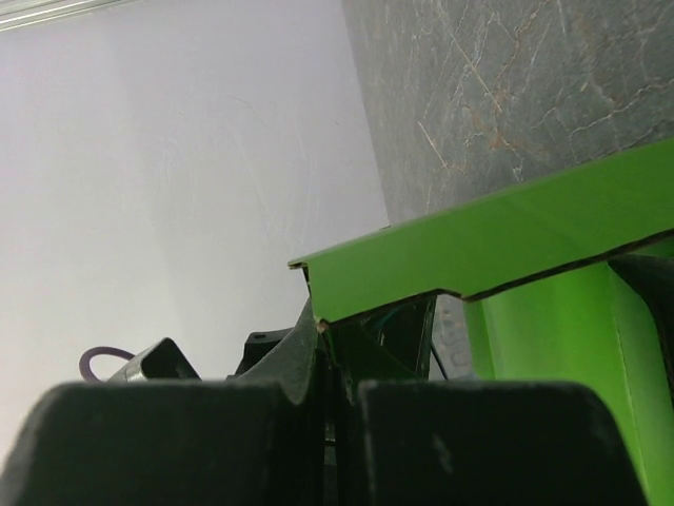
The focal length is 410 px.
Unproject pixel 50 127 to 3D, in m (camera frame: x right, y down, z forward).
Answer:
(-0.495, -0.219, 0.706)

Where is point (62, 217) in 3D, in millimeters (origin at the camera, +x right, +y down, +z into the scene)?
(-485, -64, 726)

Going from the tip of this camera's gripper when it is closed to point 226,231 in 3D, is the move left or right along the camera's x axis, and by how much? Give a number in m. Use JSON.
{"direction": "left", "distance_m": 0.187}

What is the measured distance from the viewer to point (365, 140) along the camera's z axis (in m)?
0.69

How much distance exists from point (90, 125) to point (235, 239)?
12.50 inches

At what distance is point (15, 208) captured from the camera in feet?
2.38

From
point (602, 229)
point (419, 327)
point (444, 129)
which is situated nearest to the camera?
point (602, 229)

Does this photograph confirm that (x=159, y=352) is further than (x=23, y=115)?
No

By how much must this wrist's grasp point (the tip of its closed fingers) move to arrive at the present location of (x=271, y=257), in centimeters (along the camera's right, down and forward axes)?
(-11.0, -1.1, 57.3)

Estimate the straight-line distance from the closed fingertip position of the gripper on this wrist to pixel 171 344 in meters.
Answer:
0.15

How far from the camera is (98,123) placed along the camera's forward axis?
703mm

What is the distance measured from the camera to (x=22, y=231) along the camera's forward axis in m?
0.73

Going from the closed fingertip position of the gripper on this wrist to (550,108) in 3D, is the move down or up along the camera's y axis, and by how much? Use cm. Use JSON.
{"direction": "up", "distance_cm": 6.1}

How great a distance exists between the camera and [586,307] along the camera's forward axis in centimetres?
12.8

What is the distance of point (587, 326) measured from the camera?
0.425 feet

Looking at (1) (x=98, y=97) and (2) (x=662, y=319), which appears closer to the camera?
(2) (x=662, y=319)

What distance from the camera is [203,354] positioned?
0.75 m

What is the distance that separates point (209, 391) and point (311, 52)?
72.8cm

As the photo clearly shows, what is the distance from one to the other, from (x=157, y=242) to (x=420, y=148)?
1.872ft

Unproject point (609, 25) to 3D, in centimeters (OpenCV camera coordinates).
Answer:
(6.1, -5.1, 9.1)

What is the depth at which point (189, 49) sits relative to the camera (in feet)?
2.24

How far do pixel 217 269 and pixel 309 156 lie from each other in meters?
0.25

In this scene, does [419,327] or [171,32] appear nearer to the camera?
[419,327]

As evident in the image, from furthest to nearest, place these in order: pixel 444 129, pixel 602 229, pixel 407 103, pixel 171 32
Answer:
pixel 171 32, pixel 407 103, pixel 444 129, pixel 602 229

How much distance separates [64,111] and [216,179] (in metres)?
0.29

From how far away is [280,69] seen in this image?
0.68m

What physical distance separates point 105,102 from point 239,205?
28.7 cm
